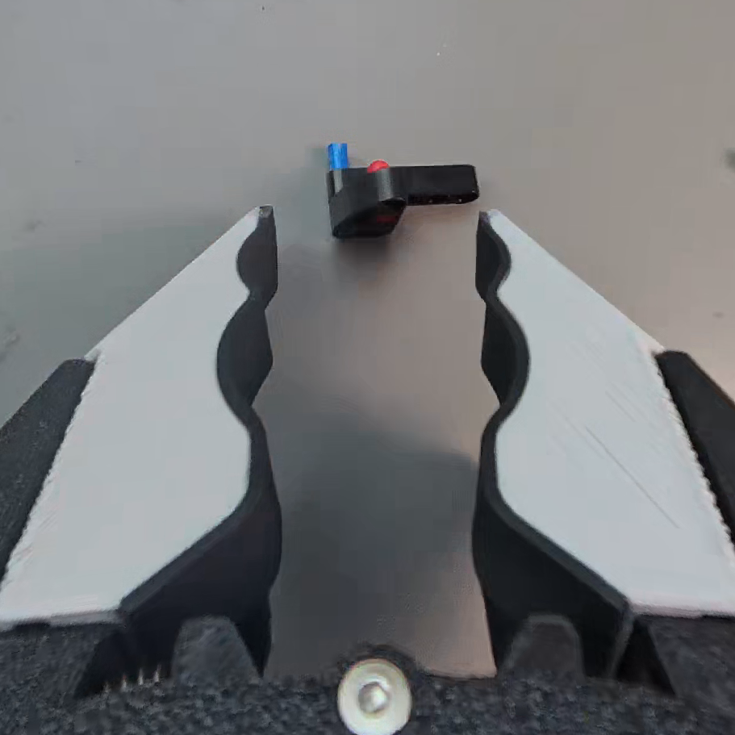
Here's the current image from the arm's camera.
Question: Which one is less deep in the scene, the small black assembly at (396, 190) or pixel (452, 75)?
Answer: the small black assembly at (396, 190)

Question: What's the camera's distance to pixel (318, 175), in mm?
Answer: around 162 mm

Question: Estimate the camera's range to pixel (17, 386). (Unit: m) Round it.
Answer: around 0.14 m

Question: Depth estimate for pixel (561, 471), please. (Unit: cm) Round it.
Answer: around 8 cm

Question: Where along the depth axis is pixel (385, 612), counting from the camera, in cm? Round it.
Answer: around 15 cm

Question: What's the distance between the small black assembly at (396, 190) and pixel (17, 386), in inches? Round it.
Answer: around 4 in

